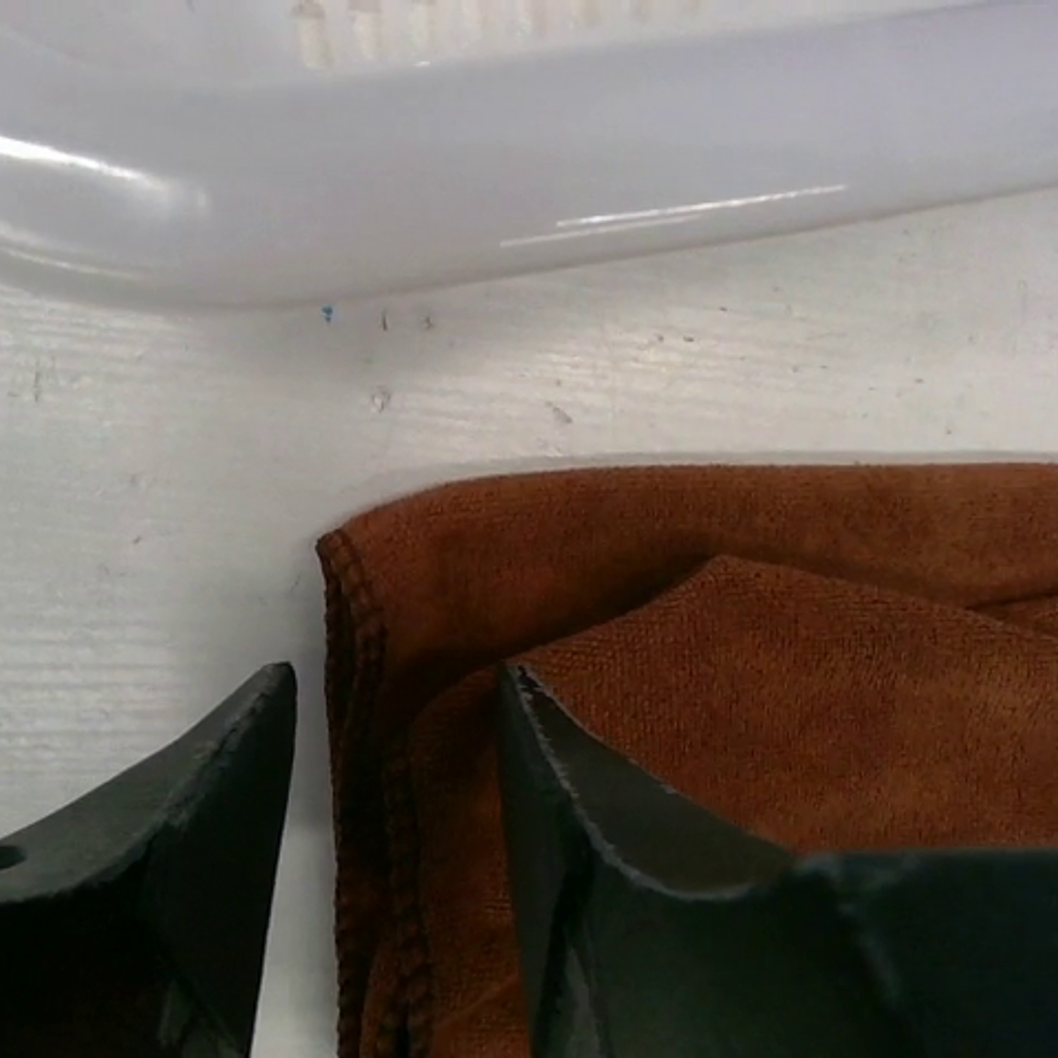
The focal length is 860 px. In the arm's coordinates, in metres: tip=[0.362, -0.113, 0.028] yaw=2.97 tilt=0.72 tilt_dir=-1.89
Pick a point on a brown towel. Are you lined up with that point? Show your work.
Brown towel: at (858, 655)
Spot straight below the gripper: (394, 669)
Gap right in the image ≈ 0.087 m
Gap up in the image ≈ 0.001 m
Image right, in the arm's axes = (cos(yaw), sin(yaw)) = (cos(2.97), sin(2.97)) = (-0.985, 0.171)
Image up, in the arm's axes = (-sin(yaw), cos(yaw)) = (-0.171, -0.985)
Move = gap right * image right + gap up * image up = 0.087 * (-0.985, 0.171) + 0.001 * (-0.171, -0.985) = (-0.086, 0.014) m
New position = tip + move = (0.362, -0.113) + (-0.086, 0.014) = (0.276, -0.099) m
Distance to move = sqrt((-0.086)^2 + 0.014^2) = 0.087 m
Lined up (within 0.02 m)? 0.087 >= 0.02, so no
